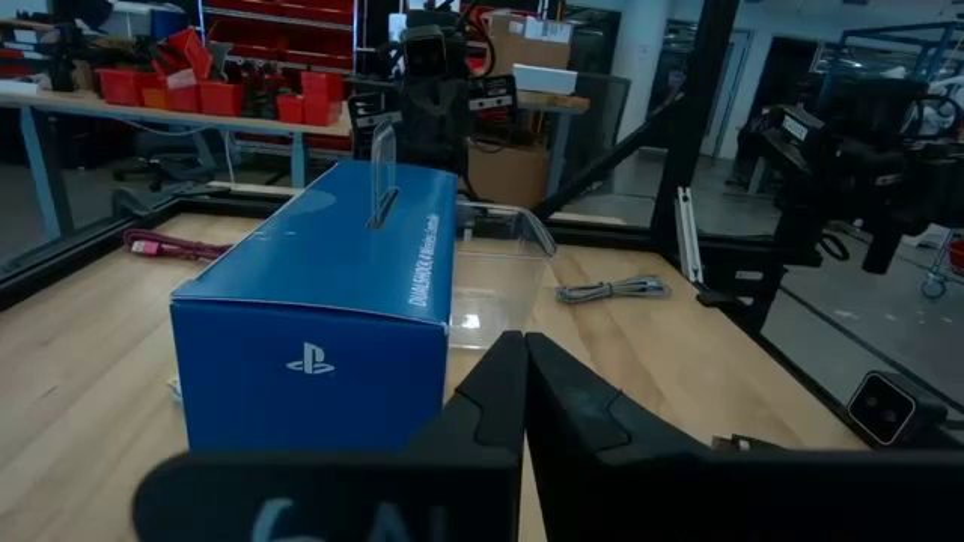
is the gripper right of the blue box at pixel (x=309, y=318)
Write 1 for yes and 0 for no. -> 1
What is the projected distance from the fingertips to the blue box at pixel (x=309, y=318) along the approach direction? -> About 0.9 cm.
